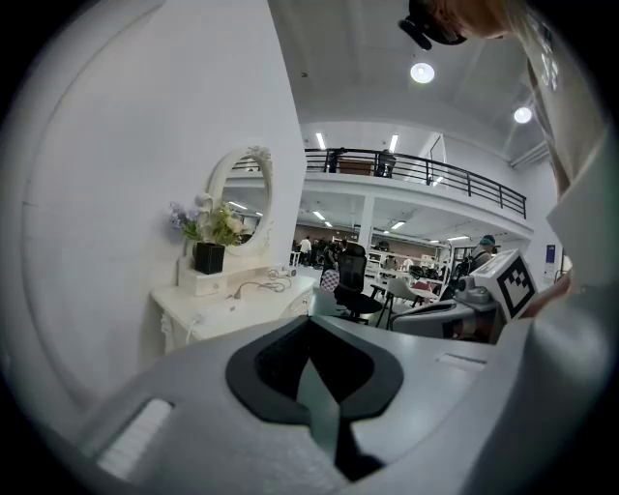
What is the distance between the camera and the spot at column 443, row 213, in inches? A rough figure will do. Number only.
112
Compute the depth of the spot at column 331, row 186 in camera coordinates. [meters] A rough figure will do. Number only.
3.41
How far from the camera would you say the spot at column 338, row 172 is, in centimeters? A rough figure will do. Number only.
361
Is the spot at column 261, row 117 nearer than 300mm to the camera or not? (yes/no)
no
